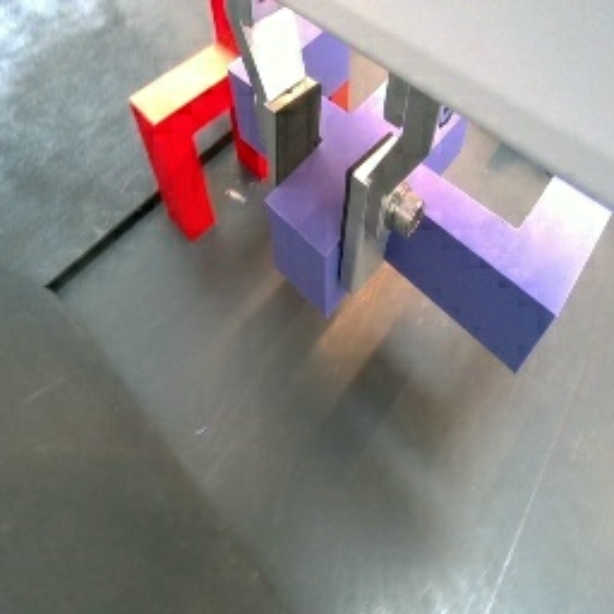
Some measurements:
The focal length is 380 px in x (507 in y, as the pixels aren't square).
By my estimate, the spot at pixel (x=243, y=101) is 19.0 centimeters from the camera.
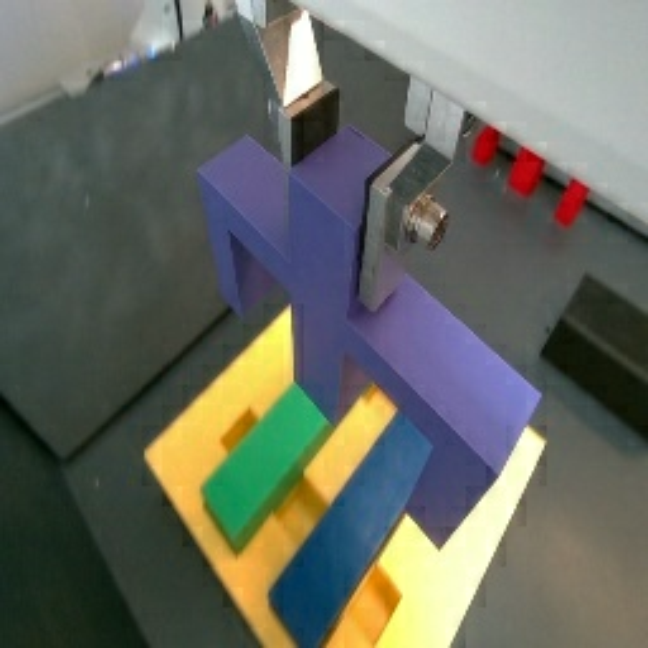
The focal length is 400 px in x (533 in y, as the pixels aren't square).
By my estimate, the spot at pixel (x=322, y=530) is 25.9 centimeters from the camera.
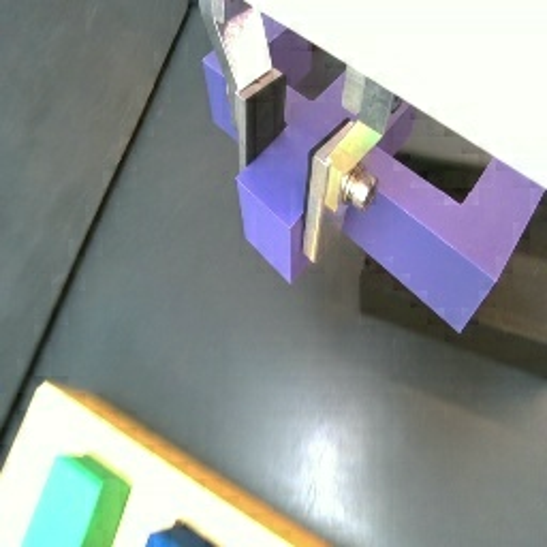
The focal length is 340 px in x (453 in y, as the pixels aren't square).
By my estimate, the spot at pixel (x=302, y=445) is 23.3 centimeters from the camera.
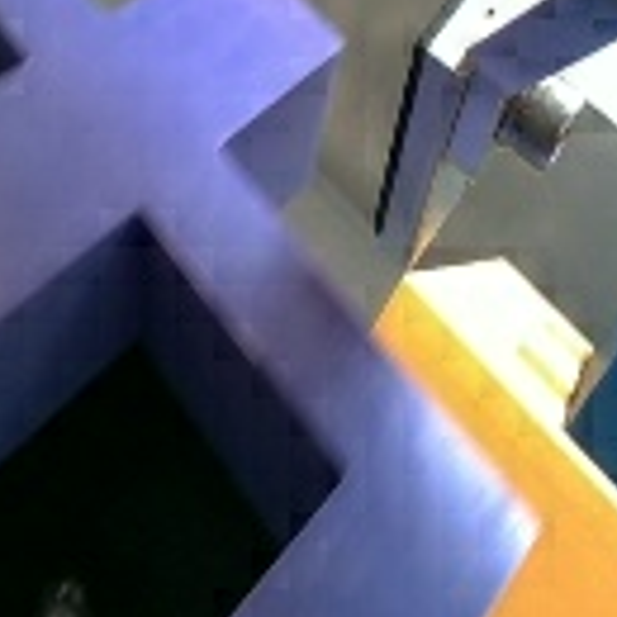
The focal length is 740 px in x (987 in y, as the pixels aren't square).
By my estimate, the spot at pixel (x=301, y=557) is 9.3 centimeters from the camera.
